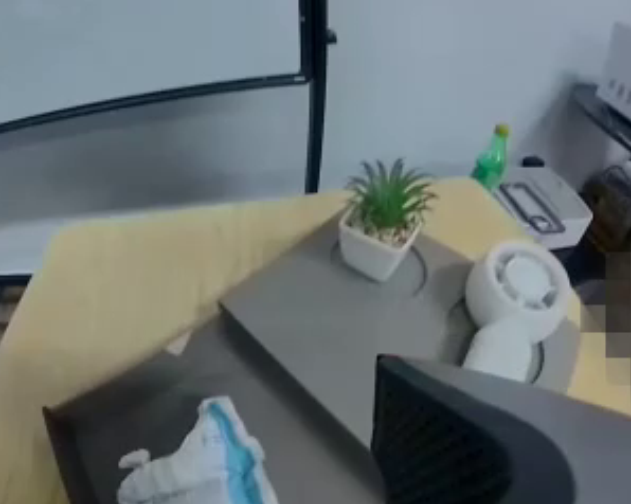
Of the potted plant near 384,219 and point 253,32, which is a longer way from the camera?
point 253,32

